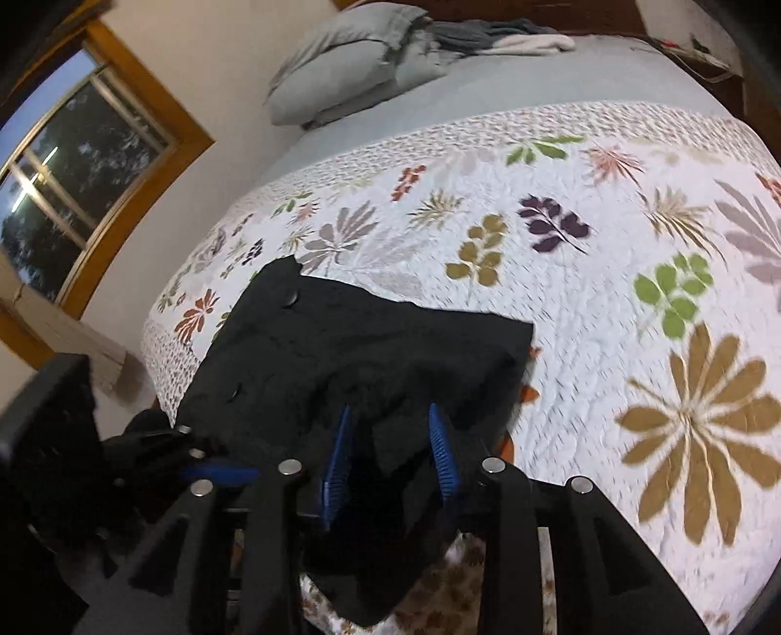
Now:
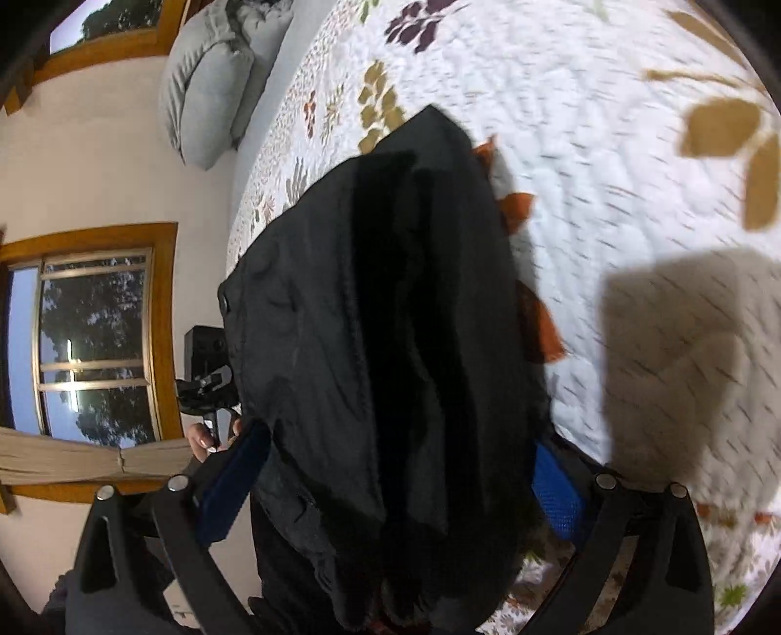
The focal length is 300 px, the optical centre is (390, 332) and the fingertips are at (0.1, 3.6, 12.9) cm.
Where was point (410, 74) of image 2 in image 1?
[518, 258]
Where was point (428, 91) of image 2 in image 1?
[522, 283]
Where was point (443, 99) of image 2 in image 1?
[527, 299]
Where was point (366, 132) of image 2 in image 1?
[459, 261]
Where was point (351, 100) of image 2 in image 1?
[461, 223]
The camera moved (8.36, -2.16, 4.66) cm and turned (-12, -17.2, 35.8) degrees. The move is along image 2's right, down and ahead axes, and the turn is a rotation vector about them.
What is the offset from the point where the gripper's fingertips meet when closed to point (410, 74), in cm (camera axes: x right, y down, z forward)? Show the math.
Same point in image 1: (518, 258)
Lens distortion: large, but it has little effect on this depth
Without the rotation = (518, 258) rotated by (12, 17.2, -35.8) degrees = (543, 55)
Shift in x = 543 - 410 = 133 px
Pixels from centre = 543 - 390 = 153 px
Depth = (focal length × move right - pixels from centre × move ahead) / shift = (300 × 8.36 - 153 × 4.66) / 133 = (2508 - 712.98) / 133 = 1795.02 / 133 = 13.5 cm
Right of the camera ≈ 1.3 cm
Down from the camera ≈ -16.0 cm
Offset = (right, down, depth) - fingertips = (1.3, -16.0, 13.5) - (0.1, 3.6, 12.9) = (1.2, -19.6, 0.6) cm
Between the fingers? no
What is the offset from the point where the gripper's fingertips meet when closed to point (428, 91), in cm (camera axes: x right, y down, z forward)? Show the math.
Same point in image 1: (522, 283)
Lens distortion: large, but it has little effect on this depth
Without the rotation = (522, 283) rotated by (12, 17.2, -35.8) degrees = (566, 79)
Shift in x = 566 - 428 = 138 px
Pixels from centre = 566 - 390 = 176 px
Depth = (focal length × move right - pixels from centre × move ahead) / shift = (300 × 8.36 - 176 × 4.66) / 138 = (2508 - 820.16) / 138 = 1687.84 / 138 = 12.2 cm
Right of the camera ≈ 2.1 cm
Down from the camera ≈ -13.0 cm
Offset = (right, down, depth) - fingertips = (2.1, -13.0, 12.2) - (0.1, 3.6, 12.9) = (2.0, -16.6, -0.7) cm
Between the fingers? no
